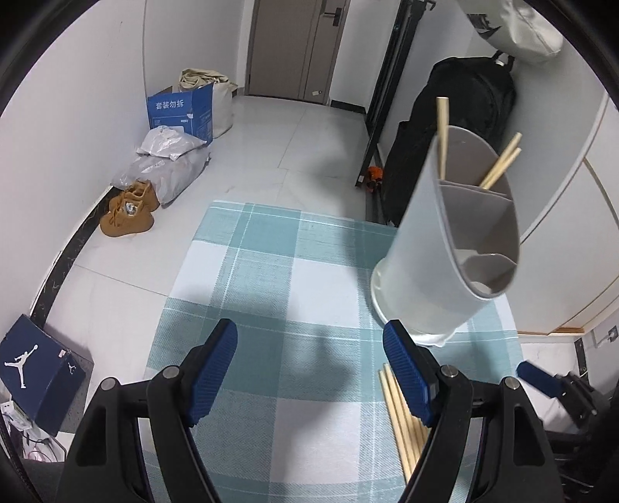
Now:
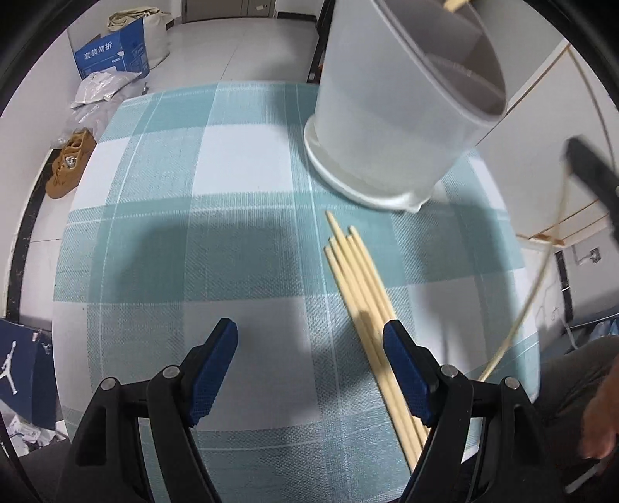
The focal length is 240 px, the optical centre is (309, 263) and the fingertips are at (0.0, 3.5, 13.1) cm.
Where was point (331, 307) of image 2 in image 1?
[377, 410]
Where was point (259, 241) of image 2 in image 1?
[333, 362]
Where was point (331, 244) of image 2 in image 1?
[384, 368]
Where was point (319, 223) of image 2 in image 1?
[375, 353]
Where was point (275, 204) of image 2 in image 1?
[346, 337]
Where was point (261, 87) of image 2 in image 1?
[335, 223]
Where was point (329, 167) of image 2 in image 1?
[384, 312]
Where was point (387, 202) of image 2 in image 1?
[420, 339]
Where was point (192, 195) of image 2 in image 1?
[286, 320]
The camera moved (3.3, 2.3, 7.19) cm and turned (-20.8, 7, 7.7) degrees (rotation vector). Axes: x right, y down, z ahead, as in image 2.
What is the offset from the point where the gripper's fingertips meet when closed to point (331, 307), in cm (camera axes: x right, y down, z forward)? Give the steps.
In image 1: (377, 410)
Lens distortion: too large to triangulate
Depth by eye ≈ 13.8 cm
Right of the camera = (x - centre x) · depth / focal length = (331 - 309) · 13.8 / 240 = 1.3 cm
Down from the camera = (y - centre y) · depth / focal length = (307 - 263) · 13.8 / 240 = 2.5 cm
Offset = (right, down, depth) - fingertips = (1.3, 2.5, 13.8) - (0.0, 3.5, 13.1) = (1.3, -1.0, 0.7) cm
Between the fingers? maybe
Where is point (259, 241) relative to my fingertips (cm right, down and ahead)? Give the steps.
In image 1: (333, 362)
Lens distortion: too large to triangulate
Depth by eye ≈ 14.1 cm
Right of the camera = (x - centre x) · depth / focal length = (259 - 309) · 14.1 / 240 = -2.9 cm
Down from the camera = (y - centre y) · depth / focal length = (241 - 263) · 14.1 / 240 = -1.3 cm
Offset = (right, down, depth) - fingertips = (-2.9, -1.3, 14.1) - (0.0, 3.5, 13.1) = (-2.9, -4.8, 1.0) cm
Between the fingers? no
